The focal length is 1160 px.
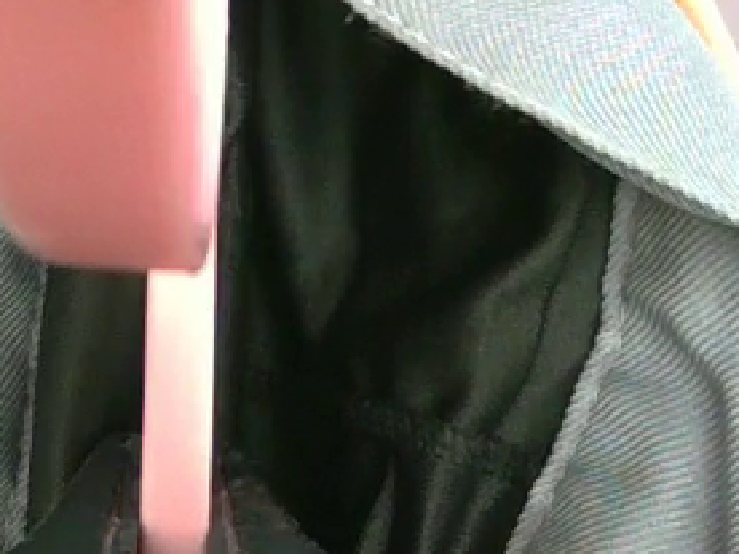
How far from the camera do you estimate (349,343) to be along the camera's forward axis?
0.619ft

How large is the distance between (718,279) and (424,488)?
5.2 cm

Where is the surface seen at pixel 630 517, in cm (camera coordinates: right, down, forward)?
(3.2, 3.0, 15.0)

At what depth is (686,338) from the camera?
5.99 inches

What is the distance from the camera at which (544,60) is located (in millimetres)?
133

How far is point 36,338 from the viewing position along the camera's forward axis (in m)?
0.150

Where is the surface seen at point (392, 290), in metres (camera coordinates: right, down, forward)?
(0.003, 0.002, 0.186)

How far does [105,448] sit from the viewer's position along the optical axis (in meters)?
0.133

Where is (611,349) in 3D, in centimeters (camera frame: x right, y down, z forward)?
(3.1, 1.0, 15.8)

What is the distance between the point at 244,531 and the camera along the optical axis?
0.106 meters

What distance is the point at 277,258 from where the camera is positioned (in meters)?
0.191

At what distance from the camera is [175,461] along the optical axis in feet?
0.352

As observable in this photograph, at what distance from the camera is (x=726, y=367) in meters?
0.148
